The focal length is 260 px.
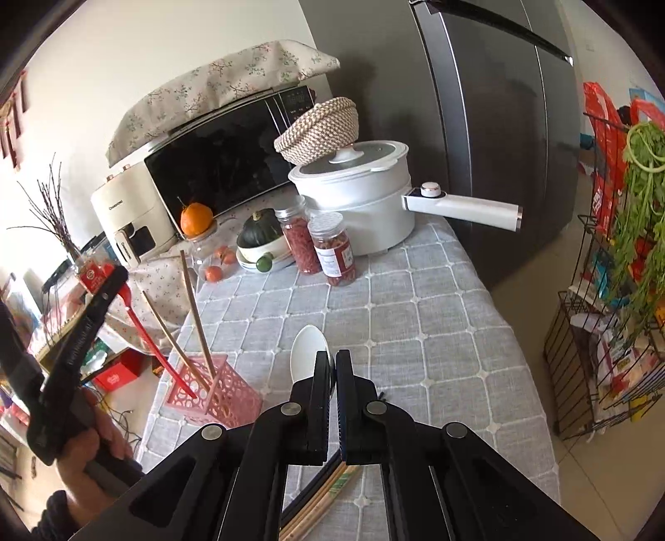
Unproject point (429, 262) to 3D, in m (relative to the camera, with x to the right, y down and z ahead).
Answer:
(0.167, -0.053, 0.429)

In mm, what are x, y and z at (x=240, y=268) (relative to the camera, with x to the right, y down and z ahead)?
(-228, -59, 590)

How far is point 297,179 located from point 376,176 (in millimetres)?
138

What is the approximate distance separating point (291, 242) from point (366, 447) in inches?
16.58

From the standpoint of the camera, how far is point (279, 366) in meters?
0.359

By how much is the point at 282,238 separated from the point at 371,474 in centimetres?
42.2

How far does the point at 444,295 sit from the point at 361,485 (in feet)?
0.938

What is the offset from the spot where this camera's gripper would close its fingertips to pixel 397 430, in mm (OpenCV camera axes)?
(17, 3, -64)

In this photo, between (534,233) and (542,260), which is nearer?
(534,233)

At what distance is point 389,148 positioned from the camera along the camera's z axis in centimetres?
42.3

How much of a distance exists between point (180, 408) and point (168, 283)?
517 millimetres

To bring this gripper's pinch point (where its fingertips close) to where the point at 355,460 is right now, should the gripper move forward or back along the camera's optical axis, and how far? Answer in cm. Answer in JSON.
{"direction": "back", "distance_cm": 6.5}

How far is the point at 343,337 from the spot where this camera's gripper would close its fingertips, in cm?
24.0

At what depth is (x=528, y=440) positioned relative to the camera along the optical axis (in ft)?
0.588

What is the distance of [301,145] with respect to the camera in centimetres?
39.5

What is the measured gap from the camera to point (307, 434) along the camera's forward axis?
0.225 feet

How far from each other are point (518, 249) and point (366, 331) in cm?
64.2

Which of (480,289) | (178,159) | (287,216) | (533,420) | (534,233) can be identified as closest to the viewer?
(533,420)

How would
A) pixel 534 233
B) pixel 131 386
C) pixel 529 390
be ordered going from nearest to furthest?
pixel 529 390 < pixel 534 233 < pixel 131 386

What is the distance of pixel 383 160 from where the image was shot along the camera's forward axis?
1.194ft

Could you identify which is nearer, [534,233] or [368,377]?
[368,377]

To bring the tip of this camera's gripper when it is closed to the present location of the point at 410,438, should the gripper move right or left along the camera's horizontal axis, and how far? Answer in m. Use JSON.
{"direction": "right", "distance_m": 0.020}

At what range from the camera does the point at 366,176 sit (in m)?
0.366

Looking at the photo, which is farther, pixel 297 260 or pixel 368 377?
pixel 297 260

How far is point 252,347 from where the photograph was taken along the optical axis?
39.9 centimetres

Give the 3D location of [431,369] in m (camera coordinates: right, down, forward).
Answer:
(0.120, 0.095, 0.290)

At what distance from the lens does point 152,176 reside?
45.6cm
